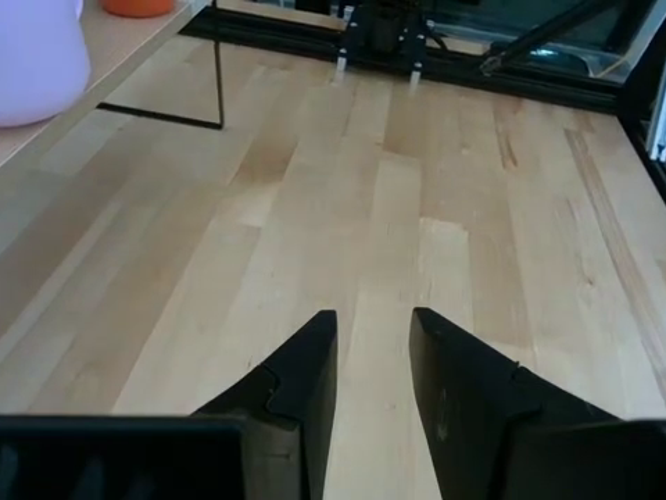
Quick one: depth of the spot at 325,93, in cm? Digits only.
59.6
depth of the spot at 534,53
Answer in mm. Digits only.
696
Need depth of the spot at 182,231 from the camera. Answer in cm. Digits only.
39.2
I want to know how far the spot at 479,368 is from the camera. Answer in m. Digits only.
0.073
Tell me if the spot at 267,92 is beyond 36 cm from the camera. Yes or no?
yes
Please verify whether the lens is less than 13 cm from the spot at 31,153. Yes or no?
no
